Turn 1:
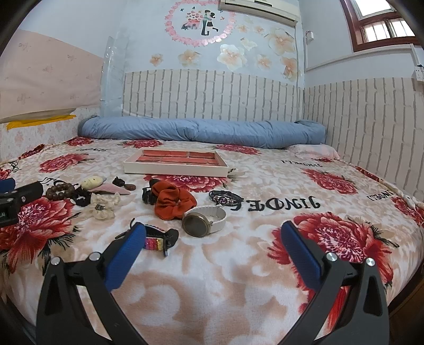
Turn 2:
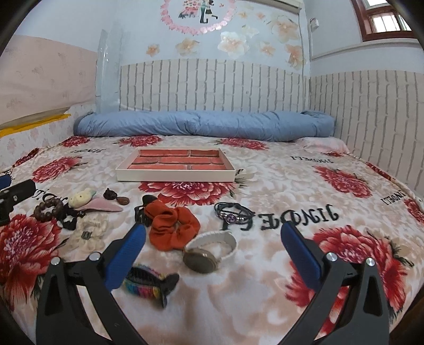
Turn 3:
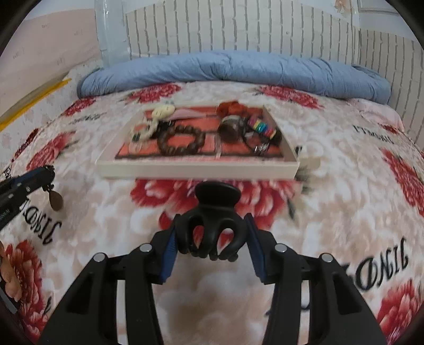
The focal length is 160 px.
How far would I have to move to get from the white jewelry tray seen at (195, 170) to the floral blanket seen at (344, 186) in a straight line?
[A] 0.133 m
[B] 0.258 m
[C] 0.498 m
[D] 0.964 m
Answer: [B] 0.258 m
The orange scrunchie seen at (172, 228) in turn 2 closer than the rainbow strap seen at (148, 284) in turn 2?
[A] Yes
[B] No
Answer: [B] No
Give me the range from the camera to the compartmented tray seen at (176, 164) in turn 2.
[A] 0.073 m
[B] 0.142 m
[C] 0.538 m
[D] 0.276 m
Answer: [C] 0.538 m
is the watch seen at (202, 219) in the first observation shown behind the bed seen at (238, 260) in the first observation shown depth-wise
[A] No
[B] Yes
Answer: [B] Yes
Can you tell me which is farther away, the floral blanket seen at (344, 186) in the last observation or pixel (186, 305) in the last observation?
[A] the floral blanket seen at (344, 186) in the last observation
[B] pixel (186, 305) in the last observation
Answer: [A] the floral blanket seen at (344, 186) in the last observation
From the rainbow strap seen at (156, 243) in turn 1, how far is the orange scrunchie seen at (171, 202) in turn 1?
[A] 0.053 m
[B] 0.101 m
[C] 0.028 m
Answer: [B] 0.101 m
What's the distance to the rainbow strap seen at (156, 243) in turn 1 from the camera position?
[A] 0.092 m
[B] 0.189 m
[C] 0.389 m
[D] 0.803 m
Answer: [B] 0.189 m
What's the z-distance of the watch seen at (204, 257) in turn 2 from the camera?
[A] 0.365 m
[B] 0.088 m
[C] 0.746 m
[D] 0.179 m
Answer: [D] 0.179 m
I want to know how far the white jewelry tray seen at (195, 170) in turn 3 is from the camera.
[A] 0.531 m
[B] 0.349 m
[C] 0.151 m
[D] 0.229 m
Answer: [D] 0.229 m
